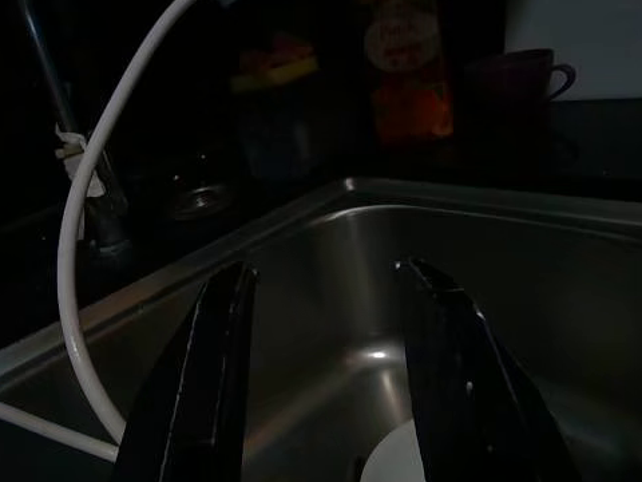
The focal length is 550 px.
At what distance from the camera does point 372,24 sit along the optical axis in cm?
53.8

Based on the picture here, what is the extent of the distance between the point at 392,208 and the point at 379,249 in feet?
0.14

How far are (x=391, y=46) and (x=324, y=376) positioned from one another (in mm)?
334

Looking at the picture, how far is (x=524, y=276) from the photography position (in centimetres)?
45.1

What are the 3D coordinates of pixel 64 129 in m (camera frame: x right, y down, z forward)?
(-0.207, -0.090, 0.425)

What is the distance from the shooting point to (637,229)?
1.264ft

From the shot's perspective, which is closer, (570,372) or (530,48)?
(570,372)

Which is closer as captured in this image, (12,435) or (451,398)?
(451,398)

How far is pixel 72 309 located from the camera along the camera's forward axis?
0.30 metres

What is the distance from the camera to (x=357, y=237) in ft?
1.78

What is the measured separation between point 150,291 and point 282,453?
0.19 m

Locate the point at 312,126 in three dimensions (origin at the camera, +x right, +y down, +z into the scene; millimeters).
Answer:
(-10, -119, 564)

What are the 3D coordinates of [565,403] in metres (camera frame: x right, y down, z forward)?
(0.194, 0.130, 0.454)

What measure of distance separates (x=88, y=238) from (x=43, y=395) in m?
0.14

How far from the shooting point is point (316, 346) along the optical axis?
542mm

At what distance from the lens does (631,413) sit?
419 mm

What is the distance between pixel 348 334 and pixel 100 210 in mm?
265

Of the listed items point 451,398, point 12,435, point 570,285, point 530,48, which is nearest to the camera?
point 451,398

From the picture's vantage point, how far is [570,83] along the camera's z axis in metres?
0.60

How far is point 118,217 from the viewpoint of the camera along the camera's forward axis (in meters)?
0.46

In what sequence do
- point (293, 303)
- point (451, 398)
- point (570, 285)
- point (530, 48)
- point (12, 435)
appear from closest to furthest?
point (451, 398) → point (12, 435) → point (570, 285) → point (293, 303) → point (530, 48)

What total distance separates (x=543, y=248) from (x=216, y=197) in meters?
0.30
